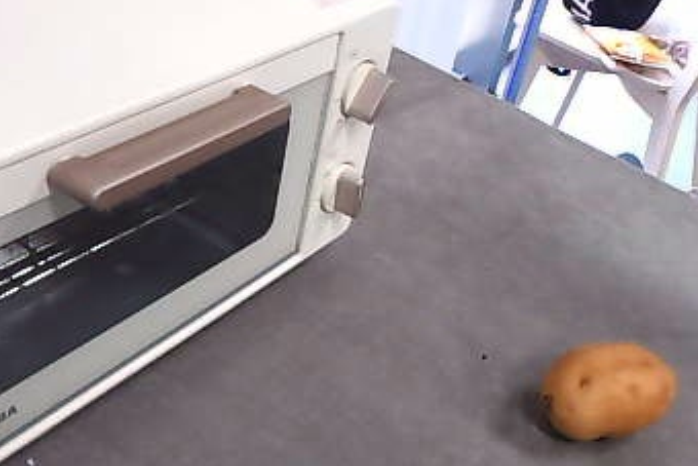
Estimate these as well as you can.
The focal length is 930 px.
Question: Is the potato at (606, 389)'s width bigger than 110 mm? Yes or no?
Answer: No.

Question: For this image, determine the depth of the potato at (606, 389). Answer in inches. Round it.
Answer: Roughly 23 in.

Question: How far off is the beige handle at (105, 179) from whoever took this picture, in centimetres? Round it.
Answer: Roughly 40 cm.

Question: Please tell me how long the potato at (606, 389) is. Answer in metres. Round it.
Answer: Roughly 0.09 m.

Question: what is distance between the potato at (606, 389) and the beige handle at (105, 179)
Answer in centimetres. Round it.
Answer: Roughly 34 cm.

